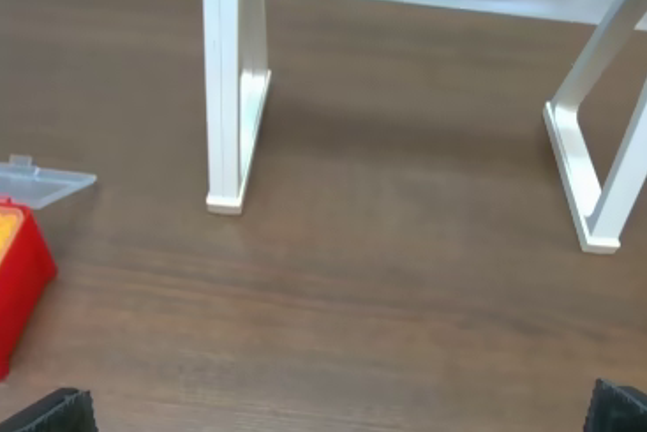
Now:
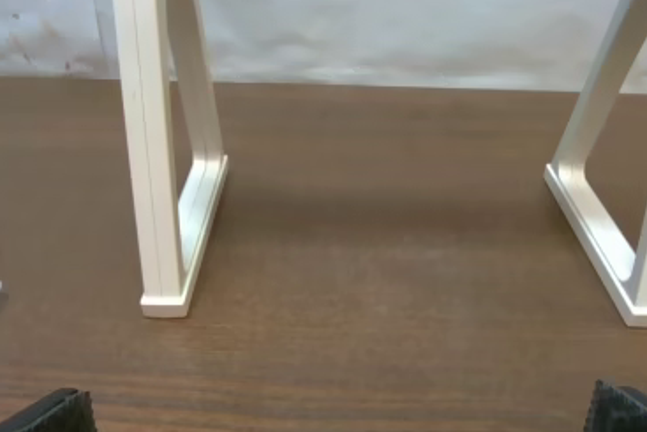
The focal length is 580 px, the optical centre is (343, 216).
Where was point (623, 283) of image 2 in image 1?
[586, 217]
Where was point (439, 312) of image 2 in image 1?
[438, 228]
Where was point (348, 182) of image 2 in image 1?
[373, 103]
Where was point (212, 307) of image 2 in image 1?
[260, 208]
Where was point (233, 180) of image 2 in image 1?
[275, 93]
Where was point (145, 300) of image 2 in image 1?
[210, 199]
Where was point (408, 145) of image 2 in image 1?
[428, 70]
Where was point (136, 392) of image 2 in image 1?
[206, 271]
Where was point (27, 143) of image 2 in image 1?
[92, 41]
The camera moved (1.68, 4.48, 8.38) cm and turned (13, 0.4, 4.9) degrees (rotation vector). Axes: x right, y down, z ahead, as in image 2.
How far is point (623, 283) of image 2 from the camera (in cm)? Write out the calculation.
Match in image 1: (586, 217)
Lens distortion: small
Without the rotation = (586, 217) rotated by (-13, -0.4, -4.9) degrees = (592, 329)
Disparity in y = 329 - 283 = 46 px
Pixels from centre = 329 - 216 = 113 px
Depth = (focal length * move down - pixels from centre * move ahead) / disparity = (580 * 4.48 - 113 * 8.38) / 46 = (2598.4 - 946.94) / 46 = 1651.46 / 46 = 35.9 cm
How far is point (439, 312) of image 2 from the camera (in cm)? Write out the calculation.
Match in image 1: (438, 228)
Lens distortion: small
Without the rotation = (438, 228) rotated by (-13, -0.4, -4.9) degrees = (443, 354)
Disparity in y = 354 - 312 = 42 px
Pixels from centre = 354 - 216 = 138 px
Depth = (focal length * move down - pixels from centre * move ahead) / disparity = (580 * 4.48 - 138 * 8.38) / 42 = (2598.4 - 1156.44) / 42 = 1441.96 / 42 = 34.3 cm
